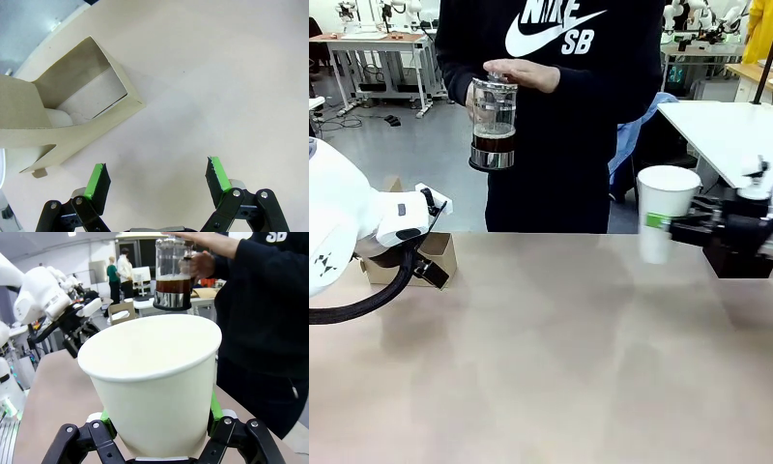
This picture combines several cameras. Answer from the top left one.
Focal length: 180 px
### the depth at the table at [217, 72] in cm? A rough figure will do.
24

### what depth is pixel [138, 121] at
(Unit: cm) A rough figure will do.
24

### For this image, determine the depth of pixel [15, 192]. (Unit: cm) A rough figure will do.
27

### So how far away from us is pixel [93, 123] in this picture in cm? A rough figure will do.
18

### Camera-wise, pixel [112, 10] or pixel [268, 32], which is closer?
pixel [268, 32]

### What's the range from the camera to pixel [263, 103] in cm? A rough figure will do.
22

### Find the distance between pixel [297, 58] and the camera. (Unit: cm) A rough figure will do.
22

